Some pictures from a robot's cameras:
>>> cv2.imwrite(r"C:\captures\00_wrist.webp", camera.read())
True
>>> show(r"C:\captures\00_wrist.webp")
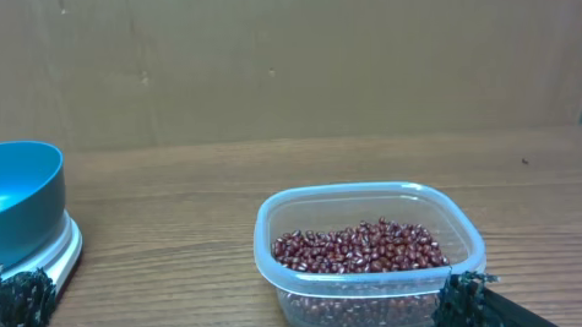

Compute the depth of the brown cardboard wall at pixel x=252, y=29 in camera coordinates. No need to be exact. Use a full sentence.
The brown cardboard wall at pixel x=252, y=29 lies at roughly 56 cm from the camera.
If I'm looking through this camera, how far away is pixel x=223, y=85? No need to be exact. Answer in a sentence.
The distance between the camera and pixel x=223, y=85 comes out to 59 cm.
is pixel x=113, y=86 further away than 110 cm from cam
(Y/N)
N
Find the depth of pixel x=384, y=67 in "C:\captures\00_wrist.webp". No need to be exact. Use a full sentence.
Seen from the camera, pixel x=384, y=67 in "C:\captures\00_wrist.webp" lies at a depth of 59 cm.
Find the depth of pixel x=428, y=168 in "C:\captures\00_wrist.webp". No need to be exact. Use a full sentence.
The distance between the lens and pixel x=428, y=168 in "C:\captures\00_wrist.webp" is 54 cm.
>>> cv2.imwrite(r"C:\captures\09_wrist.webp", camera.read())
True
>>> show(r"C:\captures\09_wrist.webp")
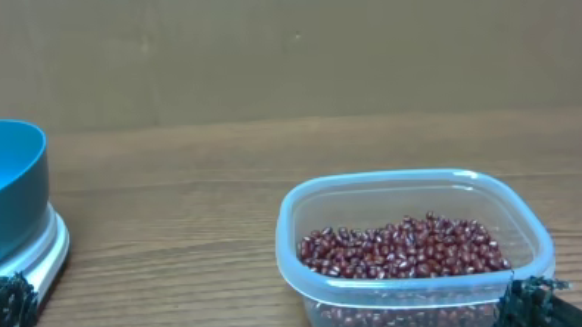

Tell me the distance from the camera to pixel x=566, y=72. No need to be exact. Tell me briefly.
Pixel x=566, y=72 is at a depth of 61 cm.
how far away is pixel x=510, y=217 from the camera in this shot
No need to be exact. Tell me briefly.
Measured from the camera, pixel x=510, y=217 is 32 cm away.
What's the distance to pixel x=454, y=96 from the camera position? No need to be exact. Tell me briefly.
The distance from the camera to pixel x=454, y=96 is 62 cm.
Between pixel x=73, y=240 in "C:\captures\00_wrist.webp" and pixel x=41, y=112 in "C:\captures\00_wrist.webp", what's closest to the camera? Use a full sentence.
From the camera's viewpoint, the closer of pixel x=73, y=240 in "C:\captures\00_wrist.webp" and pixel x=41, y=112 in "C:\captures\00_wrist.webp" is pixel x=73, y=240 in "C:\captures\00_wrist.webp".
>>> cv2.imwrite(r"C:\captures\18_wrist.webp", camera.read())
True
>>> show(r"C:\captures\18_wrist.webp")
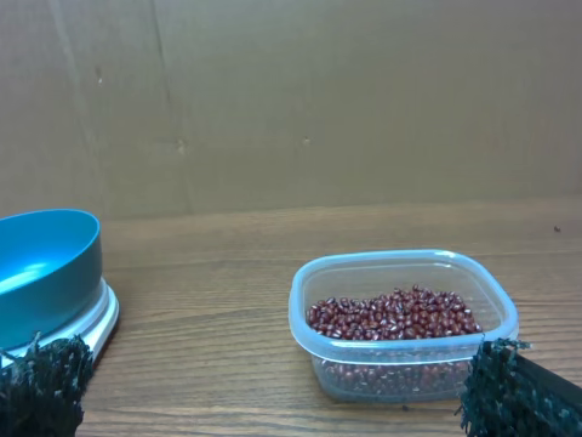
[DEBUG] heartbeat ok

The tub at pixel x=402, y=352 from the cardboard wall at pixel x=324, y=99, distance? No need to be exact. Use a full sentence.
The actual distance between the tub at pixel x=402, y=352 and the cardboard wall at pixel x=324, y=99 is close to 40 cm.
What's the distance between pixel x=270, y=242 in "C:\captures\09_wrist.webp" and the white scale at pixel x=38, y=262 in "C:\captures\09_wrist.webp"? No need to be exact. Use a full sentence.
A string stretched from pixel x=270, y=242 in "C:\captures\09_wrist.webp" to the white scale at pixel x=38, y=262 in "C:\captures\09_wrist.webp" would measure 18 cm.
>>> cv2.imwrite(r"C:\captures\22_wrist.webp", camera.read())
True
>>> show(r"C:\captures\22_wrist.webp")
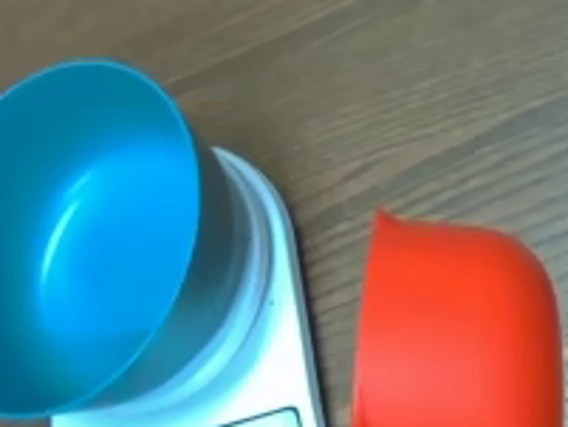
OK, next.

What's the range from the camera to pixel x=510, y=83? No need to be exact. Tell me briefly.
The range from the camera to pixel x=510, y=83 is 45 cm.
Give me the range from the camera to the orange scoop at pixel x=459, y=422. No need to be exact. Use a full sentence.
Relative to the camera, the orange scoop at pixel x=459, y=422 sits at a depth of 11 cm.
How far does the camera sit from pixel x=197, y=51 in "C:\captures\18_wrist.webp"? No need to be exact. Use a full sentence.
The image puts pixel x=197, y=51 in "C:\captures\18_wrist.webp" at a depth of 54 cm.
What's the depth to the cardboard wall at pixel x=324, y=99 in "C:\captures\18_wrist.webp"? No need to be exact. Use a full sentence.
From the look of it, the cardboard wall at pixel x=324, y=99 in "C:\captures\18_wrist.webp" is 56 cm from the camera.
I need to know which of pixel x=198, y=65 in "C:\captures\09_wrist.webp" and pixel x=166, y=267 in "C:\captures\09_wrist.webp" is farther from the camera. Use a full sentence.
Between pixel x=198, y=65 in "C:\captures\09_wrist.webp" and pixel x=166, y=267 in "C:\captures\09_wrist.webp", the one lying at greater depth is pixel x=198, y=65 in "C:\captures\09_wrist.webp".
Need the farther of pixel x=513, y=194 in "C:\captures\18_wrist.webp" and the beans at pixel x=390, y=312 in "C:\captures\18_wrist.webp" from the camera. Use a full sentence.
Of the pair pixel x=513, y=194 in "C:\captures\18_wrist.webp" and the beans at pixel x=390, y=312 in "C:\captures\18_wrist.webp", the one farther out is pixel x=513, y=194 in "C:\captures\18_wrist.webp".
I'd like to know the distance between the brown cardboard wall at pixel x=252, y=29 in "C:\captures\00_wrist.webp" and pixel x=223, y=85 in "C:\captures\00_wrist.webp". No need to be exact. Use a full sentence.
distance from the brown cardboard wall at pixel x=252, y=29 in "C:\captures\00_wrist.webp" to pixel x=223, y=85 in "C:\captures\00_wrist.webp" is roughly 9 cm
